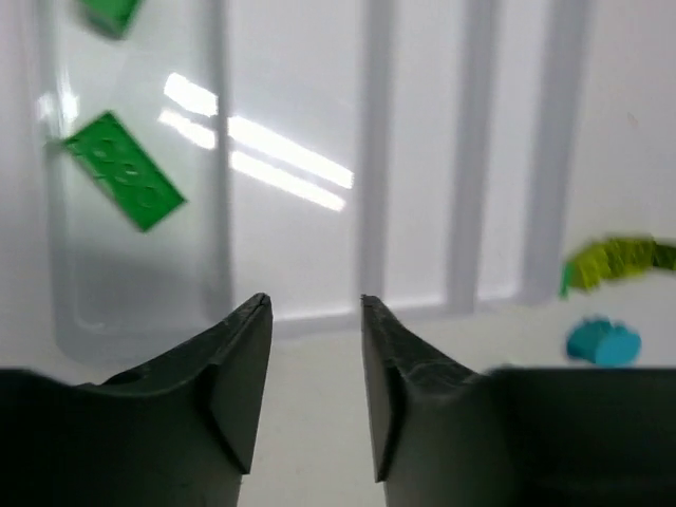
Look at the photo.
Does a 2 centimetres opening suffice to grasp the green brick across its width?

No.

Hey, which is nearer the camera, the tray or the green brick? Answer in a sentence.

Of the tray and the green brick, the lower depth value goes to the green brick.

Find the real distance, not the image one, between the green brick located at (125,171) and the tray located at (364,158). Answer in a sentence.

The distance of the green brick from the tray is about 15.4 centimetres.

